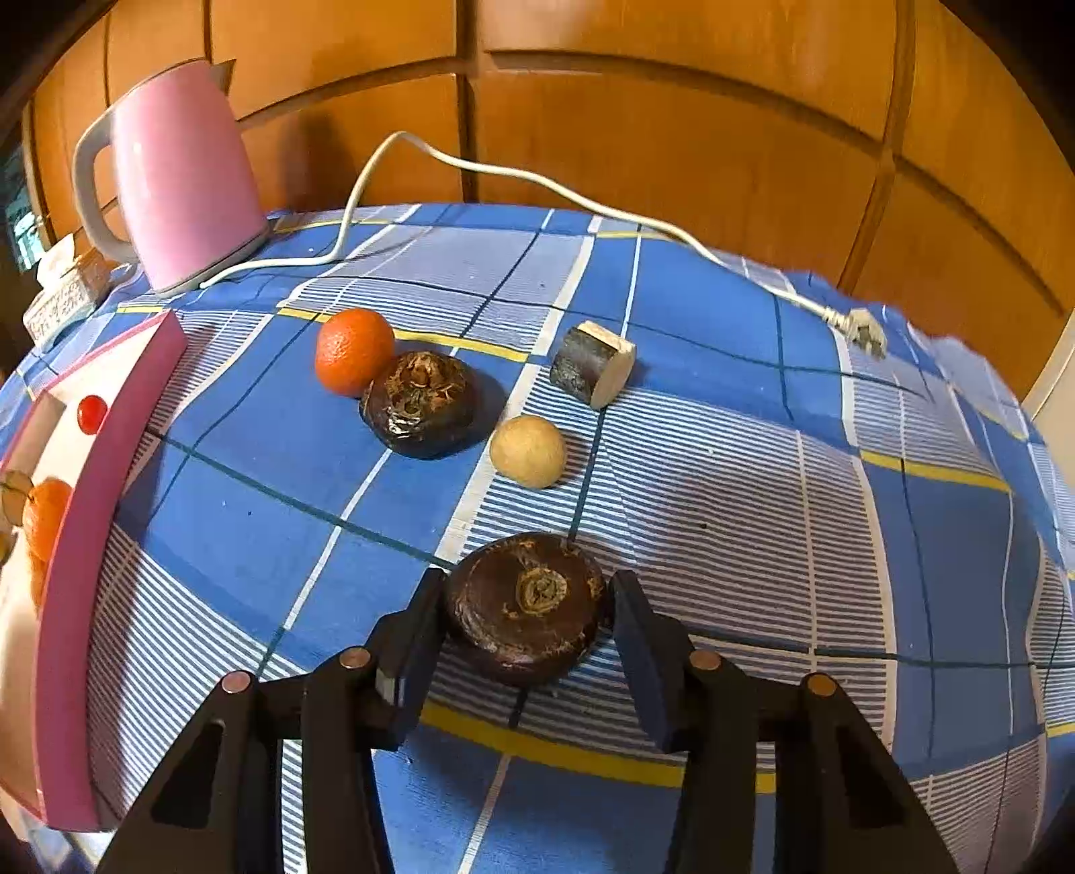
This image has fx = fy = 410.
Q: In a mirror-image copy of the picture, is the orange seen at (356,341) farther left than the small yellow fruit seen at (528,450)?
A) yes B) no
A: B
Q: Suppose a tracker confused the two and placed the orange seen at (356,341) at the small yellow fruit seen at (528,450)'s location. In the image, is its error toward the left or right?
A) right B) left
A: A
